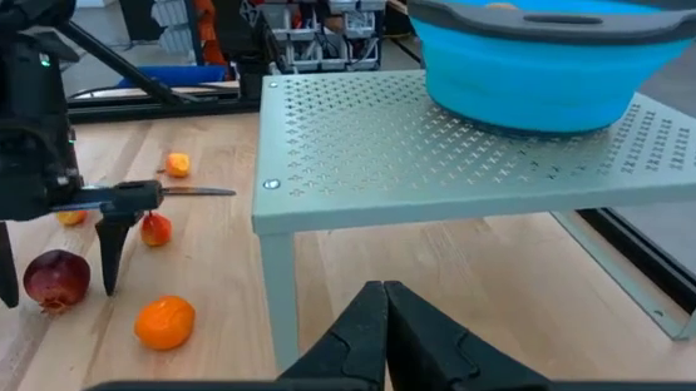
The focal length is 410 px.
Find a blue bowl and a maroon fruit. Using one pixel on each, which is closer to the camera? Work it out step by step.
Blue bowl: at (542, 79), depth ≈ 21.9 cm
Maroon fruit: at (57, 273), depth ≈ 33.4 cm
Compare the depths: 21.9 < 33.4
Closer: blue bowl
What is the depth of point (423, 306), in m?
0.087
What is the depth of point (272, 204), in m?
0.206
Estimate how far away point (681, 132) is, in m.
0.277
